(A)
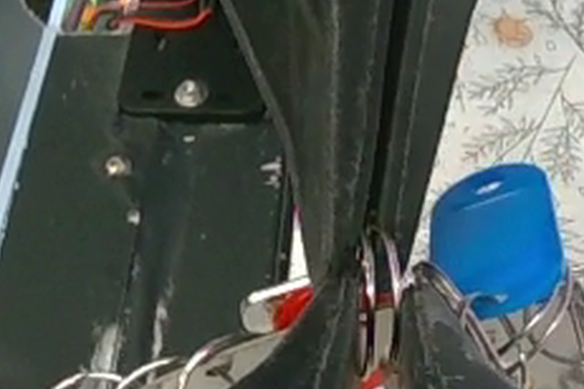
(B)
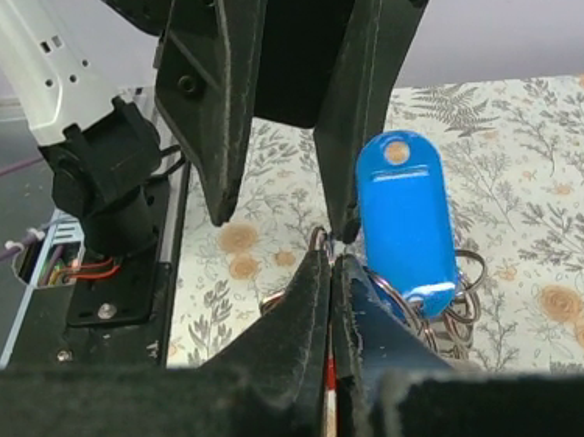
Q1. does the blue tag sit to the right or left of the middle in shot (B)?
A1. Right.

